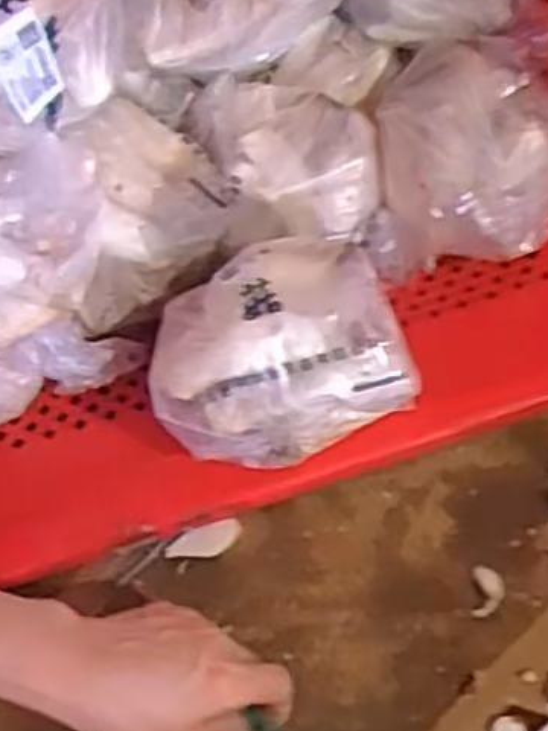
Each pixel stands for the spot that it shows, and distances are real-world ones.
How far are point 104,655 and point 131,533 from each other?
0.12m

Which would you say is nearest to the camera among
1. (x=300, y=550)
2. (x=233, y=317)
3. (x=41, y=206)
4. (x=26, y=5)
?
(x=26, y=5)

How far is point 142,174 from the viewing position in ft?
1.98

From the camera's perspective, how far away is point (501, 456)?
2.148 feet

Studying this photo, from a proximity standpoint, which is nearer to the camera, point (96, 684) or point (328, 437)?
point (96, 684)

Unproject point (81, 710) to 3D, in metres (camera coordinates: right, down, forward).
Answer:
(-0.092, 0.164, 0.483)

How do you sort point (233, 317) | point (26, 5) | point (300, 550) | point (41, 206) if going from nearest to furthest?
point (26, 5) < point (41, 206) < point (233, 317) < point (300, 550)

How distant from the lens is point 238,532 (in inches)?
24.47

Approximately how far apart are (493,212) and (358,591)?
0.24 meters

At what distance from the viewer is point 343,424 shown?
600mm

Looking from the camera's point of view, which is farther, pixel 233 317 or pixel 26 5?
pixel 233 317

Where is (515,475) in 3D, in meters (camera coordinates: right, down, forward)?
(0.152, 0.069, 0.648)

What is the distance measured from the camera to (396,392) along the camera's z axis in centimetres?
56.2

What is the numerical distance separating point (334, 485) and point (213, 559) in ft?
0.29

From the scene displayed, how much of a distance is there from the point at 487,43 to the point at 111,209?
259 millimetres

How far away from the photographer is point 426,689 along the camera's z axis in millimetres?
583

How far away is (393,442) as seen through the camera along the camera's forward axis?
2.066 feet

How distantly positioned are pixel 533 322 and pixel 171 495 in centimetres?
26.8

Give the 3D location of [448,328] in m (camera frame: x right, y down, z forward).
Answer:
(0.119, -0.026, 0.690)

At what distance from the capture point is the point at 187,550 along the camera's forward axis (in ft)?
2.03

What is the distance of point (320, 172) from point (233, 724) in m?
0.32

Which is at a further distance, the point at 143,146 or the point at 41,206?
the point at 143,146

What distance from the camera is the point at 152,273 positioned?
61.9 cm
